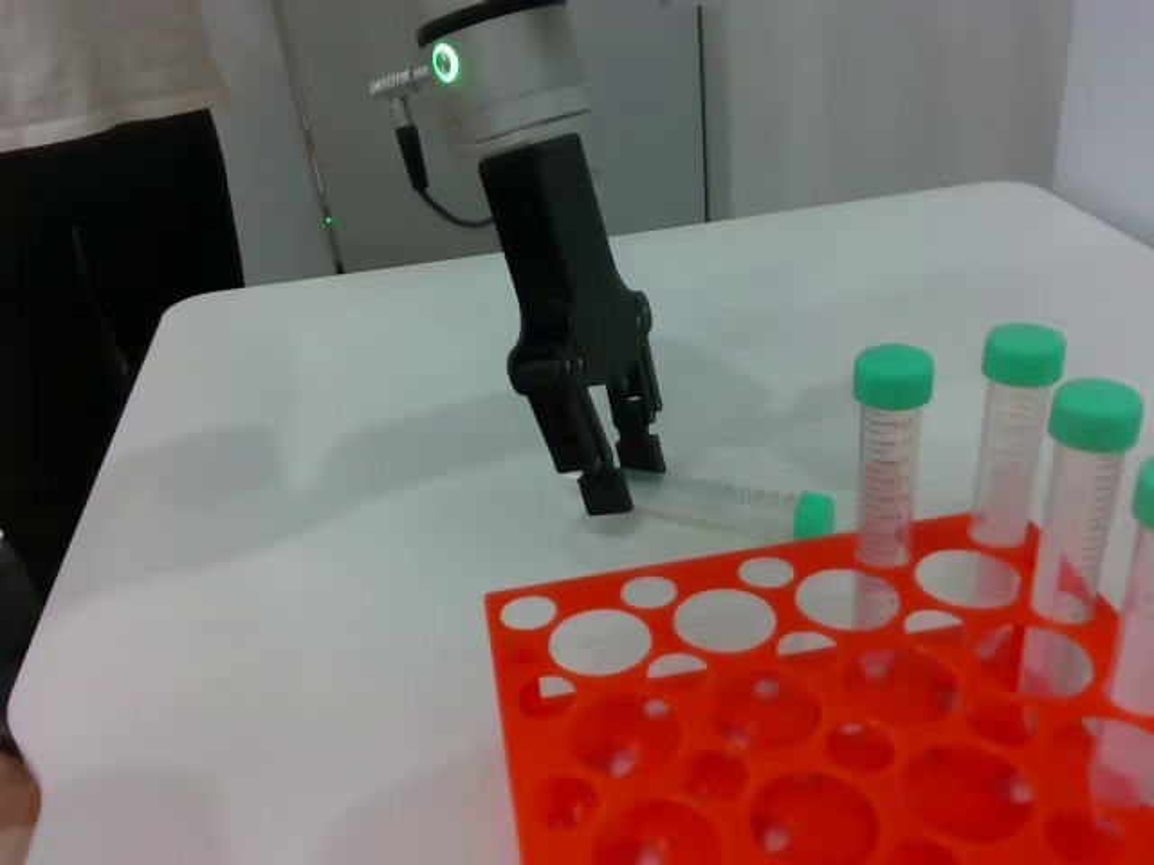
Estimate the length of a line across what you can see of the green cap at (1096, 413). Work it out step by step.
True span ≈ 2.0 cm
Endpoints: (1089, 452), (1103, 381)
Span in pixels = √((1103 − 1089)² + (452 − 381)²) = 72 px
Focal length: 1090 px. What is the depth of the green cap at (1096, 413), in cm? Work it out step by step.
Distance = focal length × true span / span in pixels = 1090 × 2.0 / 72 = 30.3 cm
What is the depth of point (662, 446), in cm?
52.5
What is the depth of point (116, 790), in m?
0.363
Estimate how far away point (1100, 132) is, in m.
0.718
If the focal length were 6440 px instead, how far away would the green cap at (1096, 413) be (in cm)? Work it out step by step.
Distance = focal length × true span / span in pixels = 6440 × 2.0 / 72 = 178.9 cm
